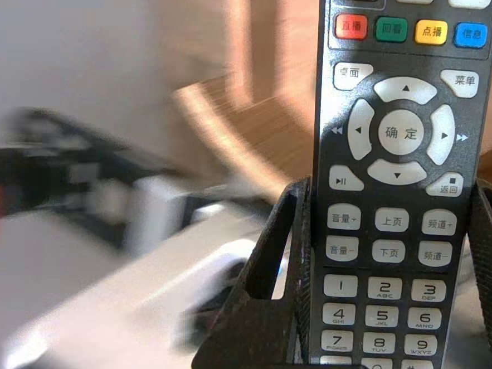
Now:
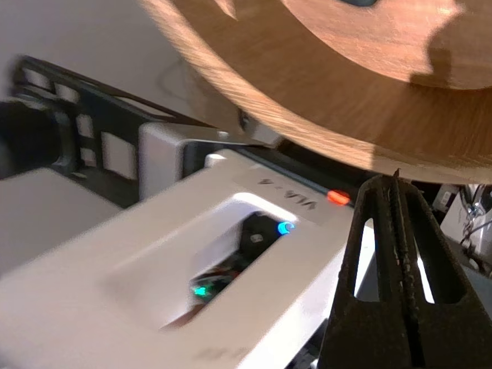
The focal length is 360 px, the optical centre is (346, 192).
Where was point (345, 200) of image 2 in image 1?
hidden
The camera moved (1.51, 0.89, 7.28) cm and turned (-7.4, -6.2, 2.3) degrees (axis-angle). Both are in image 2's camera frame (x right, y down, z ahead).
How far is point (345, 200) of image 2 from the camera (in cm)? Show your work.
Match in image 1: hidden, so can't triangulate
Estimated depth ~ 35.6 cm
